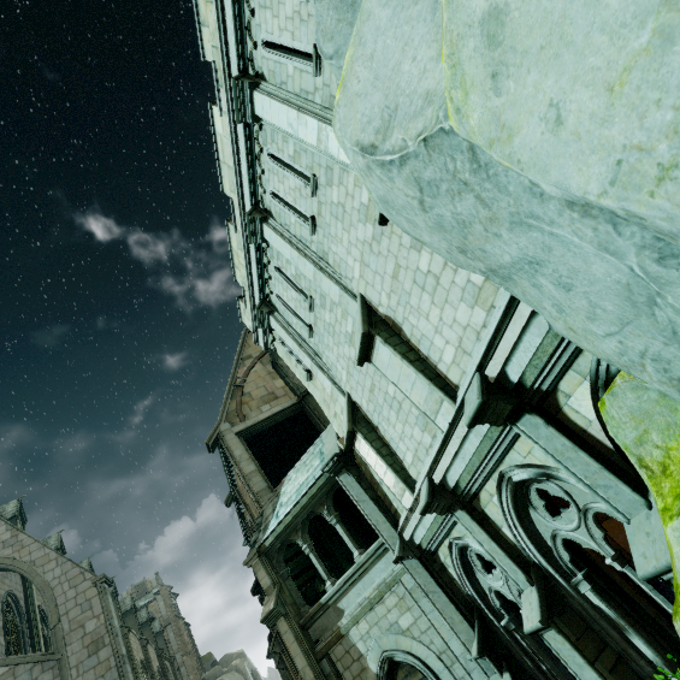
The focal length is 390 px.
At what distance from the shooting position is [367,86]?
3825 millimetres

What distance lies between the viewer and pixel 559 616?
251 inches

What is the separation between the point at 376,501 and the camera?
1084 cm

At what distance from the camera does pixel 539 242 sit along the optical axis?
327 centimetres

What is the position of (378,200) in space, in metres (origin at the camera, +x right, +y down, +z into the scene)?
(0.46, -1.71, 4.86)

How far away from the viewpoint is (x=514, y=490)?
674 centimetres

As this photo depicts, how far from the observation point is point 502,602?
28.4 feet

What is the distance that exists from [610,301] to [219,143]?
1185cm

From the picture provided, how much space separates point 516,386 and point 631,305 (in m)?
2.59

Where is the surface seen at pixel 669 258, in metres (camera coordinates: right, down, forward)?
(2.10, -0.51, 2.56)

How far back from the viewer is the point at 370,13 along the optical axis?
375 cm

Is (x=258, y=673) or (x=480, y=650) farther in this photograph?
(x=258, y=673)

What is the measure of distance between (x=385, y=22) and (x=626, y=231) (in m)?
2.73

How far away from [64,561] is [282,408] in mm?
12105

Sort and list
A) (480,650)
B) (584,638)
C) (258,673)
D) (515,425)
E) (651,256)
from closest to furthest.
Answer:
(651,256) < (515,425) < (584,638) < (480,650) < (258,673)

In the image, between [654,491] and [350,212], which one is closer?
[654,491]

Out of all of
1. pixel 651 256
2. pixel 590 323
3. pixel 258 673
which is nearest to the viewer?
pixel 651 256

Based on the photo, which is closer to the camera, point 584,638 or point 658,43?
point 658,43

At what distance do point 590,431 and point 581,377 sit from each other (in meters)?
0.78

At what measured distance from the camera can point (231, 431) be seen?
55.8 ft

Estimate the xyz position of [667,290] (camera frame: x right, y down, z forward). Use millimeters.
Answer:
(2230, -328, 2729)

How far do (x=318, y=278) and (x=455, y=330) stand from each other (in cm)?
438

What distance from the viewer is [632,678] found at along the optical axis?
585cm
